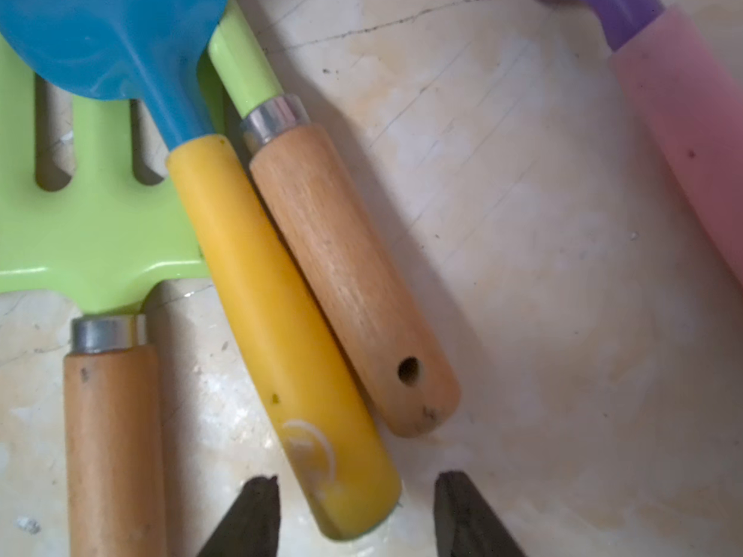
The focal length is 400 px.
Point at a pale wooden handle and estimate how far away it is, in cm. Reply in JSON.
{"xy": [382, 330], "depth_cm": 10.1}
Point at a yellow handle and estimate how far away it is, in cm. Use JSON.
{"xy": [298, 369], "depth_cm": 10.1}
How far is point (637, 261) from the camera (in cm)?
12.0
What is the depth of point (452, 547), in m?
0.084
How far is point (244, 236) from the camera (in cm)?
10.1
